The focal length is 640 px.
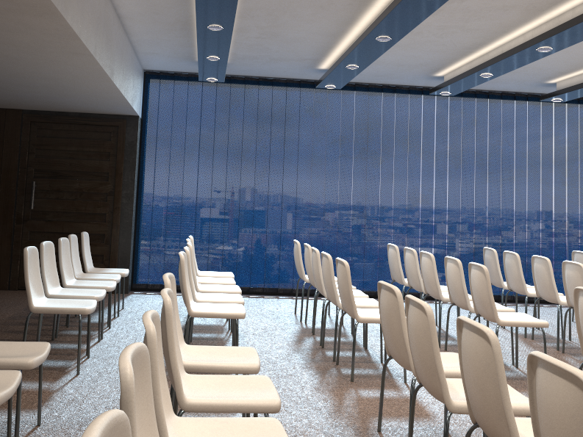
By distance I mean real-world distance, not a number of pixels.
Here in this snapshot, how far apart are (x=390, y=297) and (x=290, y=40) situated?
426cm

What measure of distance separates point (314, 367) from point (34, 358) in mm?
2616

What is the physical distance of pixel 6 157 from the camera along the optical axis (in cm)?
859

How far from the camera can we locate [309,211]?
371 inches

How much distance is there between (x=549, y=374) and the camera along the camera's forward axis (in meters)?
1.99

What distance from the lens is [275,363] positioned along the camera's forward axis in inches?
217

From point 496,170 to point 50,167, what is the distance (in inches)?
255

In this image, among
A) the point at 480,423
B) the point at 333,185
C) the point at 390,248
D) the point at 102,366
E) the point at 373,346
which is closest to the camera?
the point at 480,423

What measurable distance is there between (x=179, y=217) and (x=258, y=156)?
1431 mm

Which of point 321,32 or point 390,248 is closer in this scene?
point 321,32

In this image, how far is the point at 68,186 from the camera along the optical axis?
28.7 feet

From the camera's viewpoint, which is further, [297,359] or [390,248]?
[390,248]

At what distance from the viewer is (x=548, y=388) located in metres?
1.98

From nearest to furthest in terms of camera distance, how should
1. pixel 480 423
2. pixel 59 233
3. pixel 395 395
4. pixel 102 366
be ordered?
pixel 480 423, pixel 395 395, pixel 102 366, pixel 59 233

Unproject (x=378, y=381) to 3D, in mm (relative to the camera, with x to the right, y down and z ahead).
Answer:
(660, 1227, 5111)

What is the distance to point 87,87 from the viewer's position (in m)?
6.67

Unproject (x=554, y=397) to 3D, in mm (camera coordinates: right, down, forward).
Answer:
(748, 505, 1946)

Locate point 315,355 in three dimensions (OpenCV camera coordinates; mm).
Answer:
(202, 1192, 5869)

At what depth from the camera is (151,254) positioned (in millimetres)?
9104

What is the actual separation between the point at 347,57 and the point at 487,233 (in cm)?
417

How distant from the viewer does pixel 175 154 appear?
29.9 feet

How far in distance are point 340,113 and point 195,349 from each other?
6271mm

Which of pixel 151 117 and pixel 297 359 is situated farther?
pixel 151 117
